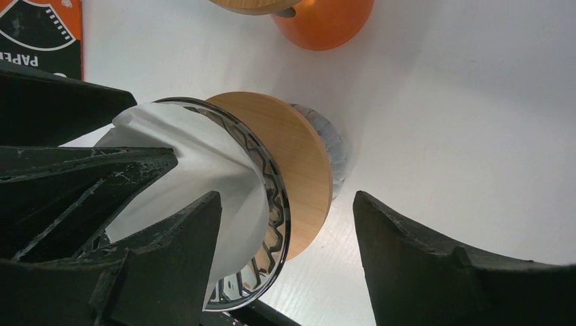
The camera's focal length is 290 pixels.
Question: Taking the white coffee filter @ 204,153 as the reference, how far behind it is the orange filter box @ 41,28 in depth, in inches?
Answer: My estimate is 7.4 in.

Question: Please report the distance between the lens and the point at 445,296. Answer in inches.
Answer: That's 2.5 in.

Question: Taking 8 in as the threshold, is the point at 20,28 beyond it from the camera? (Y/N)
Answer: Y.

